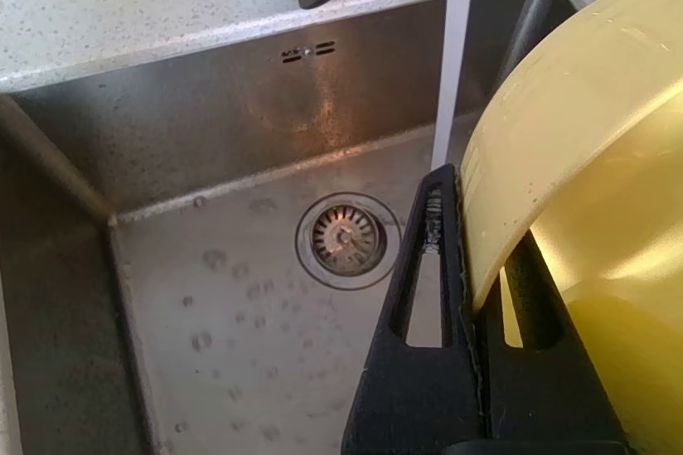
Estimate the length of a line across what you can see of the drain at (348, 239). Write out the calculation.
True size ~ 11.3 cm
Endpoints: (348, 192), (348, 289)
Size in pixels = 289 - 192 = 97 px
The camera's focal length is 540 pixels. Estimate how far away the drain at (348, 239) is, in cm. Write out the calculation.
Depth = focal length * true size / size in pixels = 540 * 11.3 / 97 = 62.9 cm
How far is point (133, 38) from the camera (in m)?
0.431
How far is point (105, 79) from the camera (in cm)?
42.2
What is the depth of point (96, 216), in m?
0.517
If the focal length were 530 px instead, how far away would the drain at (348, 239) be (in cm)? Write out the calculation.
Depth = focal length * true size / size in pixels = 530 * 11.3 / 97 = 61.7 cm
